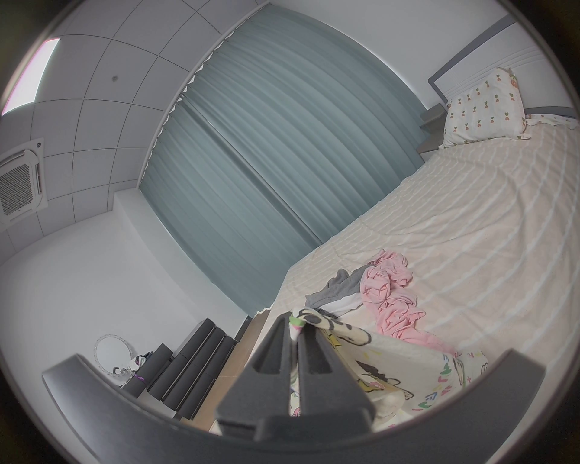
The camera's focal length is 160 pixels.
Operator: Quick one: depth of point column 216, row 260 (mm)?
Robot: About 1973 mm.
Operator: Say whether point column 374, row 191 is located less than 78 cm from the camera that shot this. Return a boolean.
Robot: False
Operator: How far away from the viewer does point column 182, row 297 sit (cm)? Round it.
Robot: Approximately 178 cm.
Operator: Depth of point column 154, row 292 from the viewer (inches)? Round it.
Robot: Approximately 66 in.
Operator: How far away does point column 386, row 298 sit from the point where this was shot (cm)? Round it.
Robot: I'd say 35 cm.
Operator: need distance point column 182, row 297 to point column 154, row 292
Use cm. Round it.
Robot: 46 cm or so.
